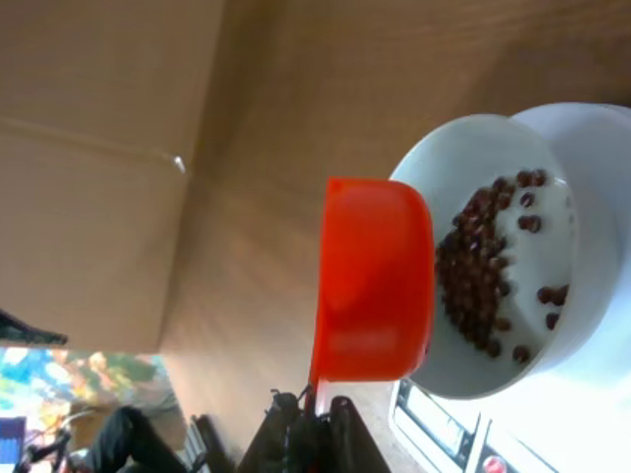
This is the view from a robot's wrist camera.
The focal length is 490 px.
**Question:** please estimate depth for the beans at column 484, row 272
(in centimeters)
**Answer:** 23.9 centimetres.

**Question:** please estimate depth for the scoop at column 371, row 280
(in centimeters)
**Answer:** 9.8 centimetres.

**Question:** please estimate depth for point column 595, row 83
(in centimeters)
**Answer:** 25.2 centimetres.

**Question:** please estimate depth for point column 385, row 156
(in centimeters)
**Answer:** 40.6 centimetres.

